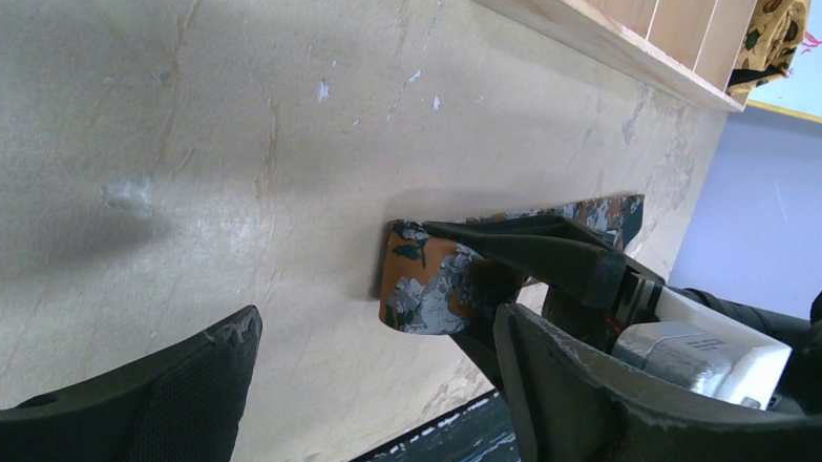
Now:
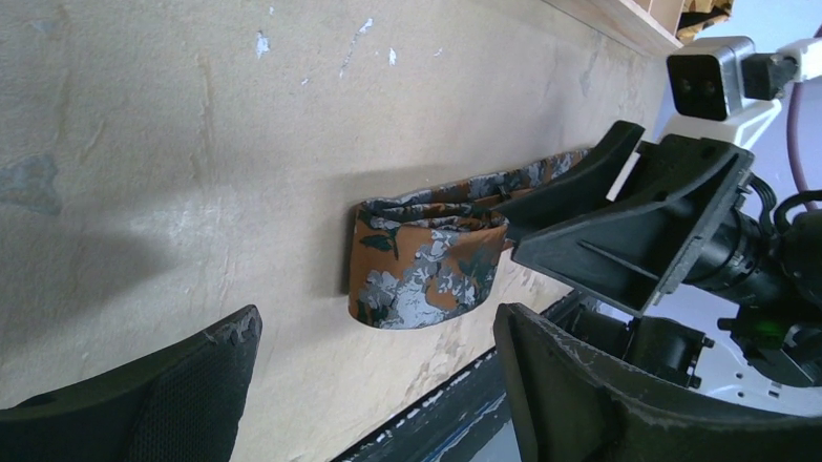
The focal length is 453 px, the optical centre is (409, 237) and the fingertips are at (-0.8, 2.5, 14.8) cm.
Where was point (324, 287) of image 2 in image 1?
[359, 292]
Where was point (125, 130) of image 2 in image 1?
[207, 156]
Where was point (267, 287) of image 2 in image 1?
[305, 294]
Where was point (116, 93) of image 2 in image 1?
[204, 127]
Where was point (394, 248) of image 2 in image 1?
[422, 257]
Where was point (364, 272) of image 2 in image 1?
[394, 279]
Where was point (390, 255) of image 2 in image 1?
[418, 264]
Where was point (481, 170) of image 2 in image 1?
[516, 206]
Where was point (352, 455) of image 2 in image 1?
[365, 461]
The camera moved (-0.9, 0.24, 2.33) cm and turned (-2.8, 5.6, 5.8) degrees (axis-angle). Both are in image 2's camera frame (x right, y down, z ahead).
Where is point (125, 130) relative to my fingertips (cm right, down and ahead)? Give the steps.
Match in image 1: (207, 156)
Lens distortion: small
Without the rotation = (207, 156) rotated by (2.8, -5.6, -5.8) degrees = (140, 153)
Disparity in y = 153 − 130 = 23 px
Pixels from centre = 153 − 237 = -84 px
Depth = (focal length × move down − pixels from centre × move ahead) / disparity = (453 × 0.24 − (-84) × 2.33) / 23 = (108.72 − (-195.72)) / 23 = 304.44 / 23 = 13.2 cm
Right of the camera ≈ -8.4 cm
Down from the camera ≈ -3.2 cm
From the fingertips = (right, down, depth) − fingertips = (-8.4, -3.2, 13.2) − (-0.8, 2.5, 14.8) = (-7.6, -5.7, -1.6) cm
Between the fingers? no
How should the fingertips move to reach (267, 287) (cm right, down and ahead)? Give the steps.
Match in image 1: (305, 294)
Lens distortion: small
Without the rotation = (305, 294) rotated by (2.8, -5.6, -5.8) degrees = (263, 286)
Disparity in x = 263 − 267 = -4 px, too small to triangulate
Depth by eye ≈ 19.5 cm
Right of the camera = (x − centre x) × depth / focal length = (267 − 409) × 19.5 / 453 = -6.1 cm
Down from the camera = (y − centre y) × depth / focal length = (287 − 237) × 19.5 / 453 = 2.2 cm
From the fingertips = (right, down, depth) − fingertips = (-6.1, 2.2, 19.5) − (-0.8, 2.5, 14.8) = (-5.3, -0.3, 4.7) cm
Between the fingers? no
